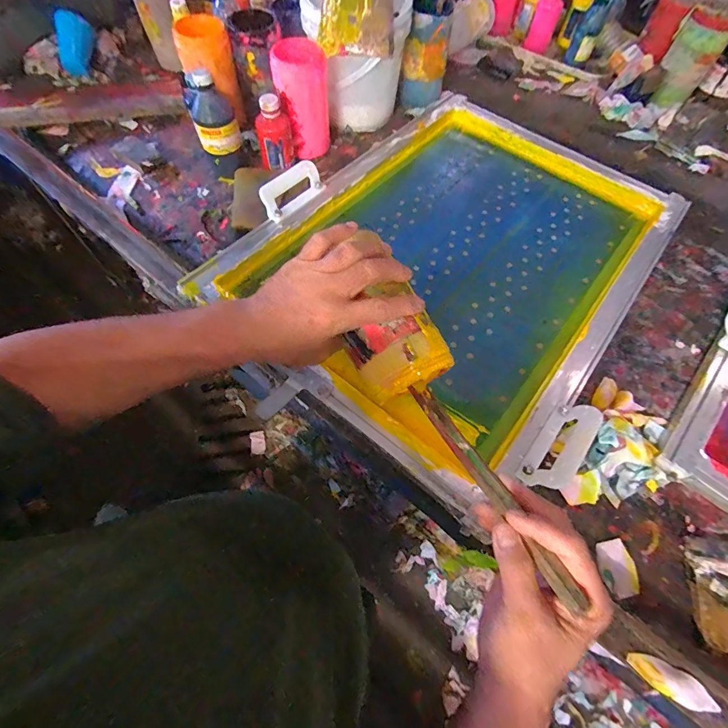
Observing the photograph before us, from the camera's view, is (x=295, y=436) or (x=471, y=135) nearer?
(x=471, y=135)

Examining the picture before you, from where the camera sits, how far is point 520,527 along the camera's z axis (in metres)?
0.28

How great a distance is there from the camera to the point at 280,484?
146.3cm

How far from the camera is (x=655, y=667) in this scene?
16.59 inches

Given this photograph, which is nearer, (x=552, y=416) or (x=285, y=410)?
(x=552, y=416)

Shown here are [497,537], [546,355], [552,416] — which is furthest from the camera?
[546,355]

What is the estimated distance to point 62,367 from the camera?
0.32 m

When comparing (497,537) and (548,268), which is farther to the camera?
(548,268)

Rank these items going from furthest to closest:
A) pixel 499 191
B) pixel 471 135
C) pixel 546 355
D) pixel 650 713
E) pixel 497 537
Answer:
pixel 650 713 > pixel 471 135 > pixel 499 191 > pixel 546 355 > pixel 497 537

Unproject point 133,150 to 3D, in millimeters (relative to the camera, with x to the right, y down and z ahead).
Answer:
(-462, -429, 776)

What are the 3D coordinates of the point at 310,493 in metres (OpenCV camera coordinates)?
(-0.201, 0.486, 1.453)

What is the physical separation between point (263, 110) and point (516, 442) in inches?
26.03

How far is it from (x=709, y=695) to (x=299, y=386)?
556 millimetres

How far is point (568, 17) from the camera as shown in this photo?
3.289ft

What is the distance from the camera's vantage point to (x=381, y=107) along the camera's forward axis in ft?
2.65

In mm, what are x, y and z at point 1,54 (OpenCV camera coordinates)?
(-914, -780, 974)

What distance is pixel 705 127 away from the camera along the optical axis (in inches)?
33.99

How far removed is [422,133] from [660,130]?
21.29 inches

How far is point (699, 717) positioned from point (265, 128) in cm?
98.9

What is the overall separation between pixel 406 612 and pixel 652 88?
1.58 meters

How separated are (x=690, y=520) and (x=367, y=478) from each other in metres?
1.05

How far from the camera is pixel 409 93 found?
848mm

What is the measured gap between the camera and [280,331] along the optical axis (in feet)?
1.15
